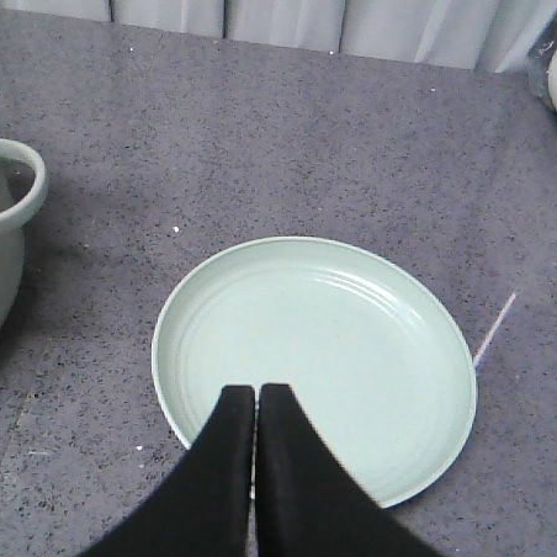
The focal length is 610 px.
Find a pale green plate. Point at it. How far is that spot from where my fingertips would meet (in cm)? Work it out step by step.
Where the fingertips would meet: pixel (260, 428), depth ≈ 12.0 cm
Pale green plate: pixel (314, 314), depth ≈ 42.2 cm
Forward = object depth − fingertip depth = 42.2 − 12.0 = 30.2 cm
Right of the fingertips ≈ 3.8 cm
Down from the fingertips ≈ -0.3 cm
Total distance = √(forward² + right² + down²) = √(30.2² + 3.8² + (-0.3)²) = 30.4 cm
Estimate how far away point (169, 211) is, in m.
0.490
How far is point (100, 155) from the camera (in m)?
0.526
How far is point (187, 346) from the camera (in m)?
0.389
